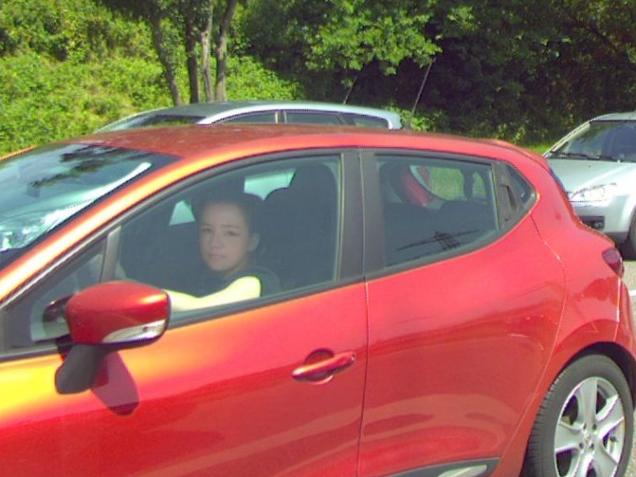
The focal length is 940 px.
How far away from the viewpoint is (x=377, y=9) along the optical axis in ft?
80.6

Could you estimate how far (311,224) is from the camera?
4.47m

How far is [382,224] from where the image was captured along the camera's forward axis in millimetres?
4091

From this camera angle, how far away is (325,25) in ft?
81.8

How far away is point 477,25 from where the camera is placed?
87.3 feet

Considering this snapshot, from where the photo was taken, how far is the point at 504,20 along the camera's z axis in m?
28.7

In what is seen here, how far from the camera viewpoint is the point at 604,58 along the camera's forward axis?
39714mm

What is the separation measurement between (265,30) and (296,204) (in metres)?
24.8

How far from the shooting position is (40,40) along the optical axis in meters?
22.6

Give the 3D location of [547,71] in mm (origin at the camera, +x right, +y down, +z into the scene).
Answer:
(8219, -5716, 32848)

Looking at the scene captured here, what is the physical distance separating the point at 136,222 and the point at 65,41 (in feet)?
66.8

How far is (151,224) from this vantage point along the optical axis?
3.84 meters

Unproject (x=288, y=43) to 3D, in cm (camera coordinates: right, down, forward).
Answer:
(-88, -559, 2761)

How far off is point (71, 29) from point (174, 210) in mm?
20467

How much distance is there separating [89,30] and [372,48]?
7.23 metres

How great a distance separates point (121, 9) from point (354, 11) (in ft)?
45.1

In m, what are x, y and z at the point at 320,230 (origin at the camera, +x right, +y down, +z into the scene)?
(0.02, -0.04, 4.40)
